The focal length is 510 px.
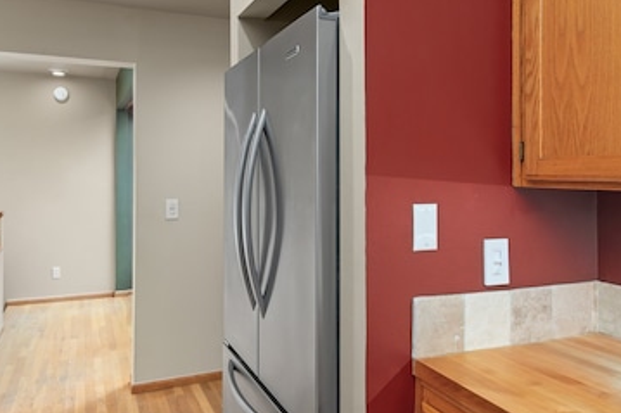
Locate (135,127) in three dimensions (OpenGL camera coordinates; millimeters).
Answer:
(-1162, 532, -3250)

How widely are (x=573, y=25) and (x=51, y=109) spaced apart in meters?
5.24

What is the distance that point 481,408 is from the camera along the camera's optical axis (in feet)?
3.72

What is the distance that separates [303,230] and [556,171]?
0.67 metres

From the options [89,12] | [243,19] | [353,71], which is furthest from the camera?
[89,12]

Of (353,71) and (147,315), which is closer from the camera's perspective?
(353,71)

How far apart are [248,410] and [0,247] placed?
3513mm

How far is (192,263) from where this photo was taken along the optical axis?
3471mm

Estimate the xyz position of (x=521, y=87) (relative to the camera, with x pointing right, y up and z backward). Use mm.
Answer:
(577, 333, -1406)

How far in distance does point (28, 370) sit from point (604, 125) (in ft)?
12.5

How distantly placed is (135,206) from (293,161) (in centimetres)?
212

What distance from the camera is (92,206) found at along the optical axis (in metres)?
5.47

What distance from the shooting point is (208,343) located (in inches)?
140

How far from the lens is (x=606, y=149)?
1.22m

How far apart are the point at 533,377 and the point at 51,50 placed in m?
3.15

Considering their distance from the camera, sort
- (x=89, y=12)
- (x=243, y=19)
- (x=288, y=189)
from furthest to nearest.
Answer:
(x=89, y=12) → (x=243, y=19) → (x=288, y=189)

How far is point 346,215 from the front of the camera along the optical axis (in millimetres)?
1349

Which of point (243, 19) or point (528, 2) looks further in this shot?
point (243, 19)

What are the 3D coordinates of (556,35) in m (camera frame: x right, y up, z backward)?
(0.63, 0.44, -1.31)

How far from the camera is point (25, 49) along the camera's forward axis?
300 centimetres

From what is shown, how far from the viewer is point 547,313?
152 centimetres

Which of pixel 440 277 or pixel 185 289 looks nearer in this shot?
pixel 440 277

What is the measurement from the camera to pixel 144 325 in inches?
131
